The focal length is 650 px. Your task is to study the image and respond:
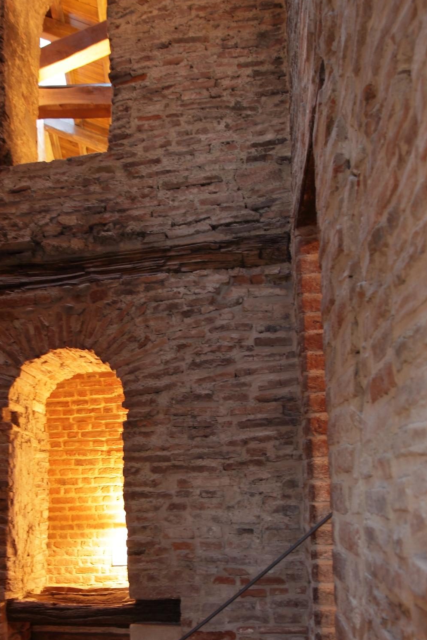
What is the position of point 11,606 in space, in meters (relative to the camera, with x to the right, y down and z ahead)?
(-1.39, 1.98, 4.12)

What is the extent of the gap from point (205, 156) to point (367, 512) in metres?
3.55

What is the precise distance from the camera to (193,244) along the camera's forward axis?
461 centimetres

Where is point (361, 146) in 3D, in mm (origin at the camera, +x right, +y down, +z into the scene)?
(380, -442, 1817)

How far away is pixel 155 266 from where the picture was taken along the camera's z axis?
4.59m

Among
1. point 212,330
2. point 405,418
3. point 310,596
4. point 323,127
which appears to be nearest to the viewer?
point 405,418

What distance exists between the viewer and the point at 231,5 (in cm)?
512

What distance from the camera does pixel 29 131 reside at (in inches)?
225

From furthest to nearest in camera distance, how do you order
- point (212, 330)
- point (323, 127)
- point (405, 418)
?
point (212, 330), point (323, 127), point (405, 418)

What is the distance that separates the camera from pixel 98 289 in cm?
460

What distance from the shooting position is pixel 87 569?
660 cm

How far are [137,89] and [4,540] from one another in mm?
3426

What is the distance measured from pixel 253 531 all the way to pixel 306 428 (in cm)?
77

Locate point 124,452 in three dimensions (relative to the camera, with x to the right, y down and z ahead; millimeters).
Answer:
(-602, 901, 4240)

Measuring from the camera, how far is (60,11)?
29.8ft

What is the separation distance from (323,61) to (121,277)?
7.96 ft

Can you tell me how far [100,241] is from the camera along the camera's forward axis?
4.74 metres

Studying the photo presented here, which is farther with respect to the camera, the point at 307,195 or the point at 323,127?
the point at 307,195

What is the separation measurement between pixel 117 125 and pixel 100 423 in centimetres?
337

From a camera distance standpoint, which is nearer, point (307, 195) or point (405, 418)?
point (405, 418)

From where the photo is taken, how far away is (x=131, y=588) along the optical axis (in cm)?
399

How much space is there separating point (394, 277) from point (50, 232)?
3743 mm

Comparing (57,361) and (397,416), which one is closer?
(397,416)
